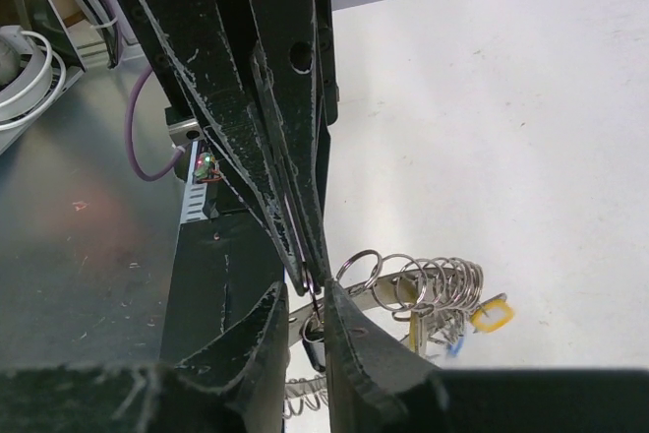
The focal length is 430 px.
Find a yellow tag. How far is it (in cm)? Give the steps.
Location: (492, 315)
Edge pixels: (477, 329), (506, 303)
Apparent size = sqrt((506 - 477)**2 + (329 - 303)**2) = 39 px
Actual size ~ 3.5 cm
Distance = focal length * actual size / apparent size = 430 * 3.5 / 39 = 38.6 cm
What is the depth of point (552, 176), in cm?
42.2
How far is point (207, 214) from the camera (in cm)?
49.2
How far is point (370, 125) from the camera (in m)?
0.510
